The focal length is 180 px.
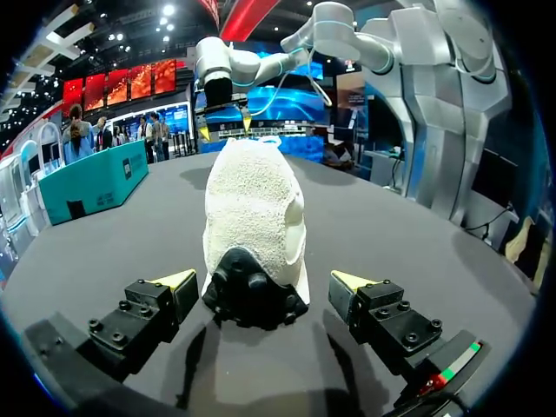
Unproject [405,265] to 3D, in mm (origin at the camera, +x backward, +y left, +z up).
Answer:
(-164, -154, -66)

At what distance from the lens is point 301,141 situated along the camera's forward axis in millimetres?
2773

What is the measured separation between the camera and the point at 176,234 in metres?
0.237

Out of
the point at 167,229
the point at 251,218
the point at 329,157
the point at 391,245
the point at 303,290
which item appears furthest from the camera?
the point at 329,157

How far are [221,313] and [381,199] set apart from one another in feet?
1.161

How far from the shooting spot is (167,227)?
10.03 inches

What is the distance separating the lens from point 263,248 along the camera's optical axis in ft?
0.296

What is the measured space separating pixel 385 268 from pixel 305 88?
10.198 feet

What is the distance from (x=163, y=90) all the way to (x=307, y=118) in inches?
165.46

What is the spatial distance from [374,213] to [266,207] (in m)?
0.261

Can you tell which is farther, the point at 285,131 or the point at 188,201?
the point at 285,131

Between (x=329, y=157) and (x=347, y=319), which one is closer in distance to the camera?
(x=347, y=319)

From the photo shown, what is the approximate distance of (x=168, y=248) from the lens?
0.683ft

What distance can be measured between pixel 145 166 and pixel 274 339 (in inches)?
28.69

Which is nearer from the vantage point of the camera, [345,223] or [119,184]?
[345,223]

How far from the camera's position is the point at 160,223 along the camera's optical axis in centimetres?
26.3

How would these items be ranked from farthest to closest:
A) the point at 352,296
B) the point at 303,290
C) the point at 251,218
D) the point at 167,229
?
the point at 167,229, the point at 303,290, the point at 251,218, the point at 352,296

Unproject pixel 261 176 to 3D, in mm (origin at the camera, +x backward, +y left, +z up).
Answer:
(-89, 5, 15)

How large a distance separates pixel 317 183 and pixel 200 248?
0.990ft

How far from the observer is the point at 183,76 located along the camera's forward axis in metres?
3.814

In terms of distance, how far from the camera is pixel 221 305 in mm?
117

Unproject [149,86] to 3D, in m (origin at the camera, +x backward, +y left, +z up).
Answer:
(-3.440, 3.425, 3.410)

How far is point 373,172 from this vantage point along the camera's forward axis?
3.782ft
